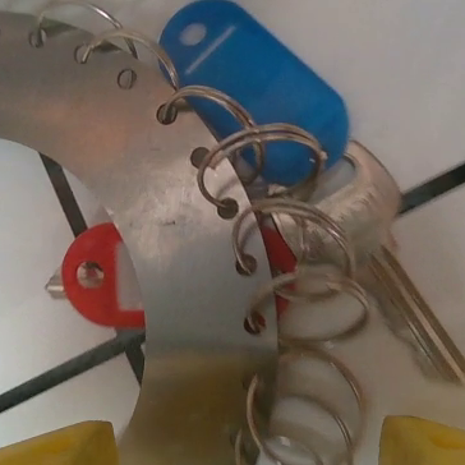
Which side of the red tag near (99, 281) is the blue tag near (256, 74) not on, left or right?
left
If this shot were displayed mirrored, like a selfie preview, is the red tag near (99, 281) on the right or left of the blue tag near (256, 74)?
right
